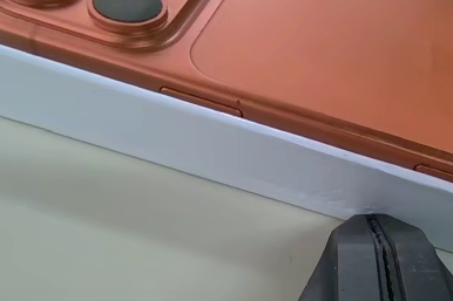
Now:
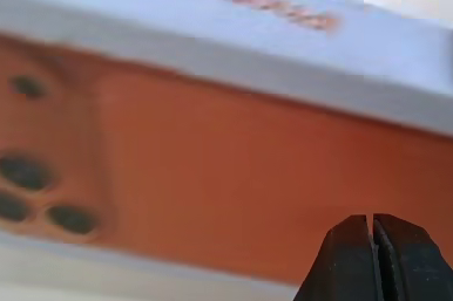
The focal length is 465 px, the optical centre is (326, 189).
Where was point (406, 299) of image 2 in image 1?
on the gripper
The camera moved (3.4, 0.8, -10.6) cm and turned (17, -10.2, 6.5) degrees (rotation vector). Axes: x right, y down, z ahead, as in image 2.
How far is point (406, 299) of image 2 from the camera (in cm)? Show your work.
In image 1: it moves with the camera, so can't triangulate
Estimated depth ≈ 6.5 cm
